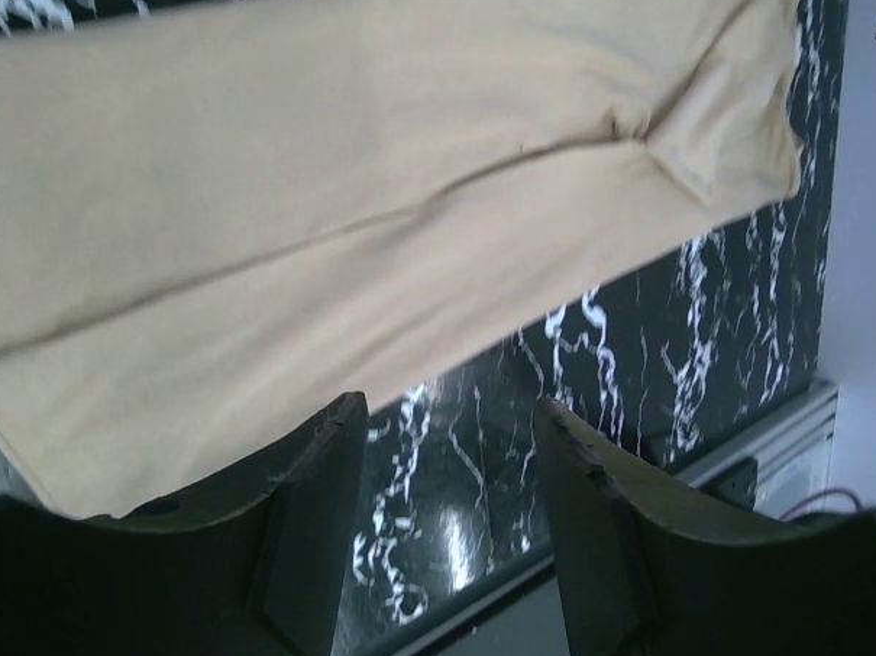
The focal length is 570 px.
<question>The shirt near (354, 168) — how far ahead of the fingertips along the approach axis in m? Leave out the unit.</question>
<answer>0.18</answer>
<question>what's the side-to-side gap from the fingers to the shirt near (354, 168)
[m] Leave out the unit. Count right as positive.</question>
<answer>-0.06</answer>
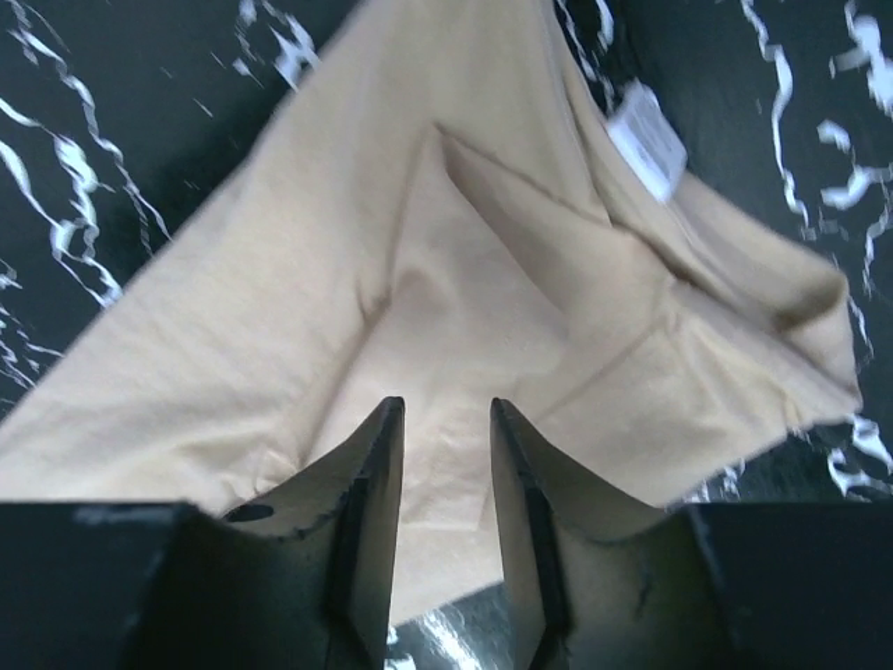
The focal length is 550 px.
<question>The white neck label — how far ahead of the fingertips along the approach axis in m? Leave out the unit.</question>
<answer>0.09</answer>
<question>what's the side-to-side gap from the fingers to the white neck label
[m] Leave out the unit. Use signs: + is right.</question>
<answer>0.07</answer>
